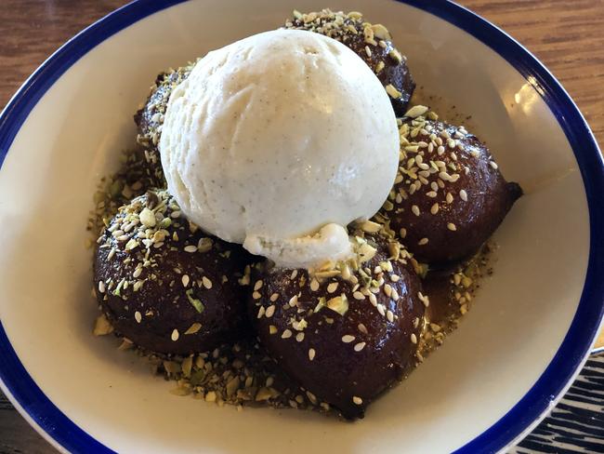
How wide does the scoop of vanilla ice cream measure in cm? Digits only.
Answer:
5.8
